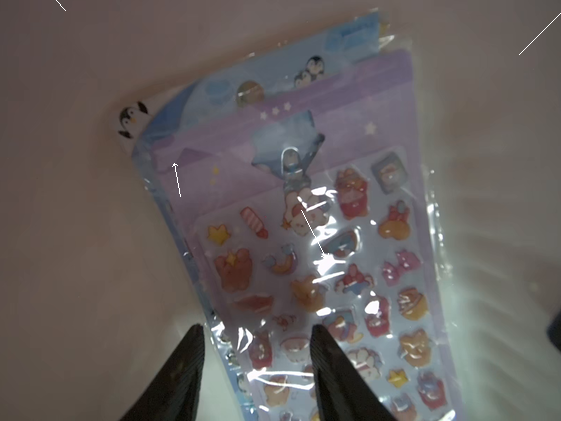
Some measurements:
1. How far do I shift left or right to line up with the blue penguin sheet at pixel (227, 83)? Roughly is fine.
Left by 1 cm.
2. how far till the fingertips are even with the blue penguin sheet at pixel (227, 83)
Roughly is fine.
4 cm.
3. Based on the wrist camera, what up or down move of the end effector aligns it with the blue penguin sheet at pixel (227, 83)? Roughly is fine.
Up by 9 cm.
